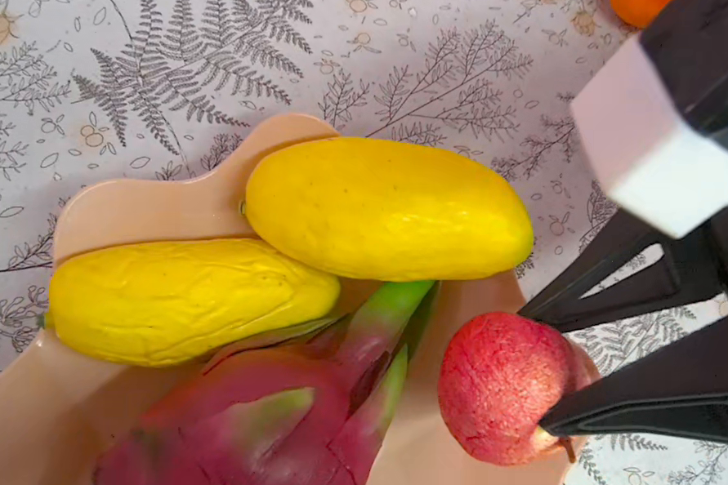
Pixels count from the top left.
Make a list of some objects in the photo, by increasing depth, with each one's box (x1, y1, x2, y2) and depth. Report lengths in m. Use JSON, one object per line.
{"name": "yellow mango", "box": [47, 238, 340, 367], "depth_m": 0.216}
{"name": "yellow mango", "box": [244, 137, 534, 282], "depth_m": 0.223}

